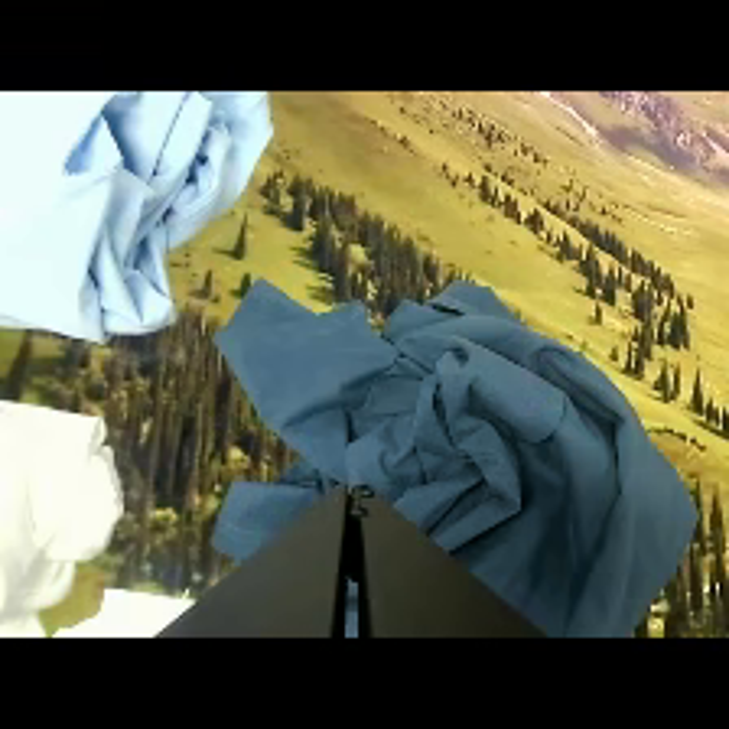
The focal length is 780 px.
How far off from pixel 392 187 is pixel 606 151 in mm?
151

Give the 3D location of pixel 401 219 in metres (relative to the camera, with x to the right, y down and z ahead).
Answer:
(0.042, -0.107, 0.530)

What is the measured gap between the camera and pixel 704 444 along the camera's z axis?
1.595 feet

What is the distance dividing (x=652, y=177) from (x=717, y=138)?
5.1 centimetres

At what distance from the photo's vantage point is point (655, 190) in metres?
0.534

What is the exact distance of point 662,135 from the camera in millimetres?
540

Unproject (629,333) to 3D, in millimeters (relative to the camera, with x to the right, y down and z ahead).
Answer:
(188, -29, 507)

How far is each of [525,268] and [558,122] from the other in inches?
4.48

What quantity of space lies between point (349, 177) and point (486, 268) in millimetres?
113

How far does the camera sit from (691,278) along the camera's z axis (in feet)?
1.691

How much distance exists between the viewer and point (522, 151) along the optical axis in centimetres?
54.5

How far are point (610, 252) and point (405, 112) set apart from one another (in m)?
0.173

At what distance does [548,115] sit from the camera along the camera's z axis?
1.803 ft

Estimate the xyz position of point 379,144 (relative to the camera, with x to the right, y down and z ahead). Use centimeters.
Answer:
(2.7, -16.3, 54.7)

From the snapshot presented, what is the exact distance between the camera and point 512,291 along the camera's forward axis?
0.518m

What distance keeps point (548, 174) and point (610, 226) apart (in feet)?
0.182

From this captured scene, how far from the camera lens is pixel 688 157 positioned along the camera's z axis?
536 millimetres

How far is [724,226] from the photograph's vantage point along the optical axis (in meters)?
0.522
